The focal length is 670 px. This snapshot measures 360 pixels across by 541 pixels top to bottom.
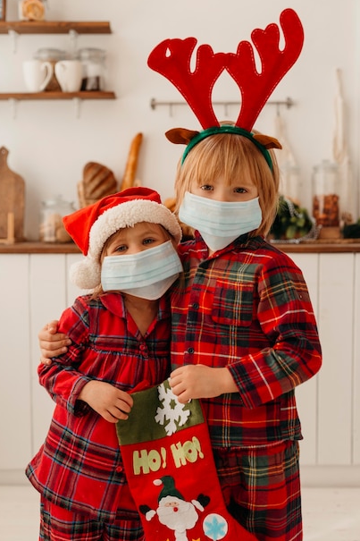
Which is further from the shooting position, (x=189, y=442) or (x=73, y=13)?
(x=73, y=13)

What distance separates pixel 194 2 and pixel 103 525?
2.20 m

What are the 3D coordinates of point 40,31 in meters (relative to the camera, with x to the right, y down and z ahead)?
(-0.58, -0.99, 2.80)

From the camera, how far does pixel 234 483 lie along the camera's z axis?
126 cm

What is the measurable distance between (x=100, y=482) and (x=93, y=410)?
135mm

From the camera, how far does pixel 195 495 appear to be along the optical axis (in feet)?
4.02

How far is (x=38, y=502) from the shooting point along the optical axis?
2.48 metres

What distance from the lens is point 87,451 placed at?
1.29m

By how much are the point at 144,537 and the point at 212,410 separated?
34 cm

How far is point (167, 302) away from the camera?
4.42 ft

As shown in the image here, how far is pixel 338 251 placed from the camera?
97.1 inches

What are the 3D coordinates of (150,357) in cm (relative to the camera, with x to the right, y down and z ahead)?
(-6, 17, 132)

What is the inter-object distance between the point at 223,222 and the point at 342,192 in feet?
5.64

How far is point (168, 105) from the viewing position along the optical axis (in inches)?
112

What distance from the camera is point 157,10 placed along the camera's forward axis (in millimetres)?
2820

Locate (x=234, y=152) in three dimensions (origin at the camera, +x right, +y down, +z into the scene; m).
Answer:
(0.10, -0.21, 1.22)

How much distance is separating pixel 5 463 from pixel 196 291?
1.64 metres

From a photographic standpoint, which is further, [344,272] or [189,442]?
[344,272]

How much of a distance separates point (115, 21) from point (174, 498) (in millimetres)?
2178

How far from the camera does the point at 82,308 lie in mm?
1332

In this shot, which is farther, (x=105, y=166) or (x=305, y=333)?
(x=105, y=166)
